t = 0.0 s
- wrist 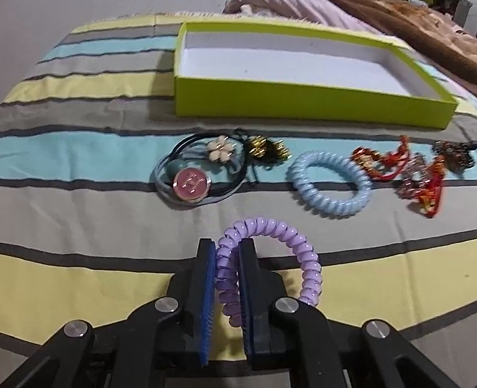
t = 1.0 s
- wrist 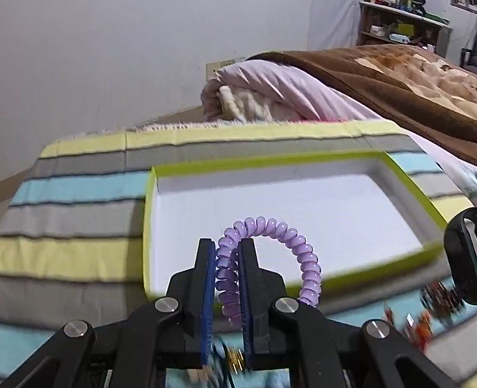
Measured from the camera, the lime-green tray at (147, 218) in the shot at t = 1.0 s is 24.5 cm away.
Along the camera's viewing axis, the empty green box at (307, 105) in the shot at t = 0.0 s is 21.9 cm out.
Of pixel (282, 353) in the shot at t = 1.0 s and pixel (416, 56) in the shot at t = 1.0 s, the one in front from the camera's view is pixel (282, 353) in the shot at t = 1.0 s.
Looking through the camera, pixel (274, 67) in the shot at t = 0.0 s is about 29.2 cm away.
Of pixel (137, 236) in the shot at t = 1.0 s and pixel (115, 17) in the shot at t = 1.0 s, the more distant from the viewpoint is pixel (115, 17) in the shot at t = 1.0 s.
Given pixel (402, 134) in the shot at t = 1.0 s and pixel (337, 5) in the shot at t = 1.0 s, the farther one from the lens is pixel (337, 5) in the shot at t = 1.0 s.
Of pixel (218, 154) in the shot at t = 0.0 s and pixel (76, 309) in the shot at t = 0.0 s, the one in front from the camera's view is pixel (76, 309) in the shot at t = 0.0 s.
